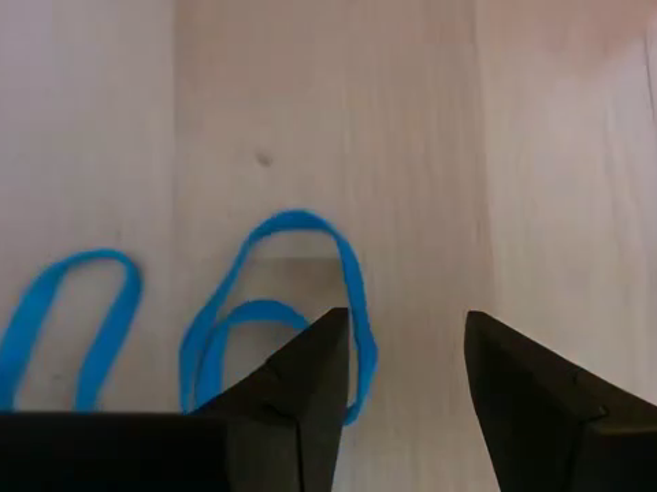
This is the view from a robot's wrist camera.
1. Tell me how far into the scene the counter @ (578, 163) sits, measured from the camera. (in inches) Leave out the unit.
5.6
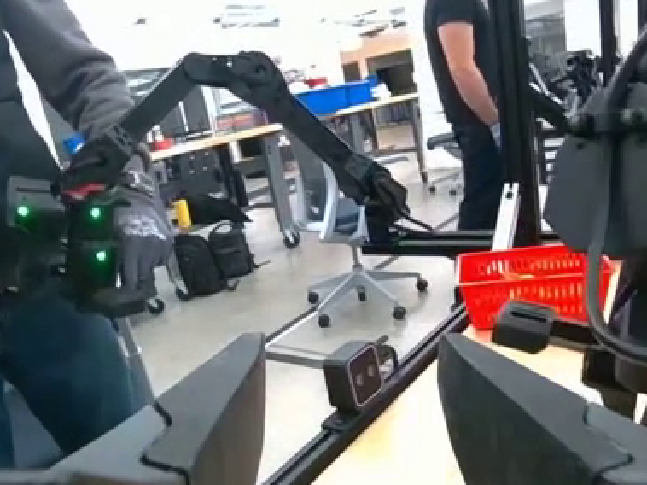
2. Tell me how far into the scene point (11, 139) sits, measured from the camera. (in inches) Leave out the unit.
22.7
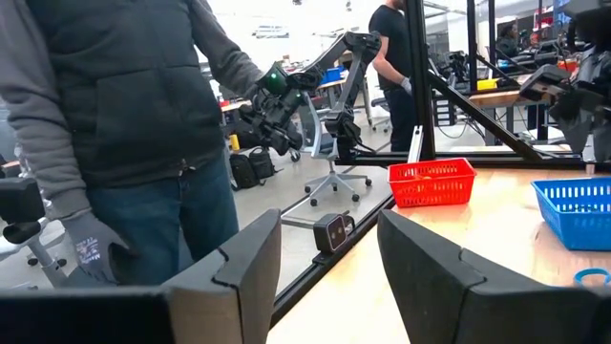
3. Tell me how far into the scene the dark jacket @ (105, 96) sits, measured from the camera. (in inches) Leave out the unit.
20.8
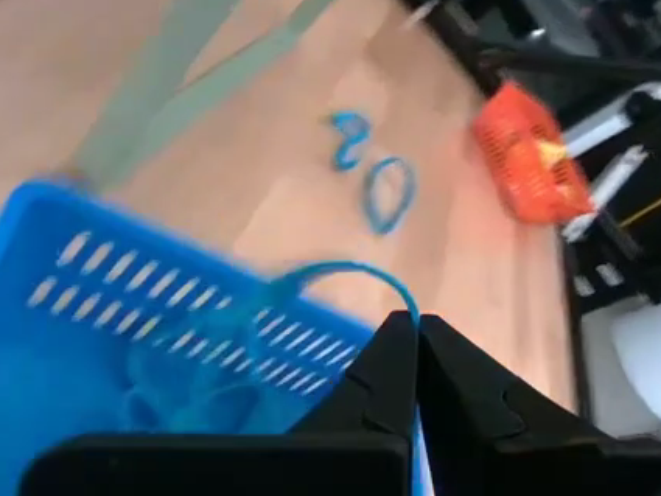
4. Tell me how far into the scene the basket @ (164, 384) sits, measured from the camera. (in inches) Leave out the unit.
7.9
